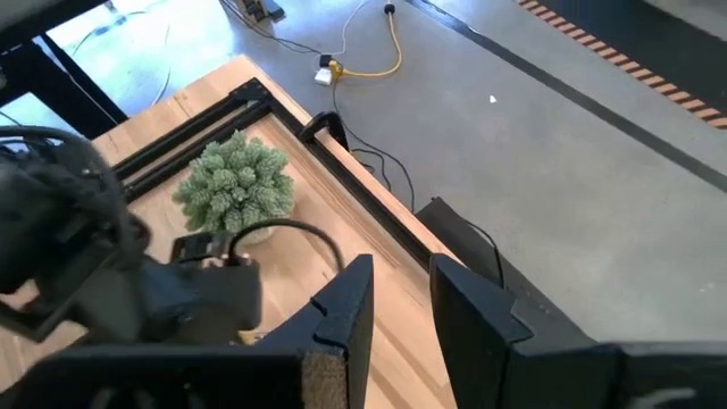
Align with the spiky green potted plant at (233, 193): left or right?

Pretty sure it's left.

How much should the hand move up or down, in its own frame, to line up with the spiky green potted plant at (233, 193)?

Go 0.089 m down.

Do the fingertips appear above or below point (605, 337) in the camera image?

The fingertips appear above point (605, 337) in the camera image.

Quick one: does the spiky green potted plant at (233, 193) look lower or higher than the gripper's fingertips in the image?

The spiky green potted plant at (233, 193) is higher in the image.

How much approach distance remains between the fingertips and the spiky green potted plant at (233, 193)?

It's 0.329 m.

